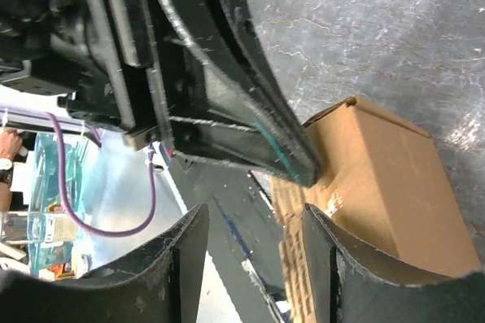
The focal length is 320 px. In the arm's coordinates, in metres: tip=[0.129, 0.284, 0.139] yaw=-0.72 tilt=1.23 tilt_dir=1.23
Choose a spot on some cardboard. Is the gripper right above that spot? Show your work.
Cardboard: at (382, 188)
Spot straight below the gripper: (294, 213)
Error right in the picture ≈ 0.048 m
Error up in the picture ≈ 0.009 m
Picture right, in the arm's axes = (cos(yaw), sin(yaw)) = (cos(-0.72), sin(-0.72)) = (0.752, -0.659)
Picture up, in the arm's axes = (-sin(yaw), cos(yaw)) = (0.659, 0.752)
Move = error right × picture right + error up × picture up = 0.048 × (0.752, -0.659) + 0.009 × (0.659, 0.752) = (0.042, -0.025) m
Target = tip + move = (0.129, 0.284) + (0.042, -0.025) = (0.171, 0.259) m
Distance to move = √(0.042² + (-0.025)²) = 0.049 m
Lined up (within 0.02 m)? 0.049 ≥ 0.02, so no
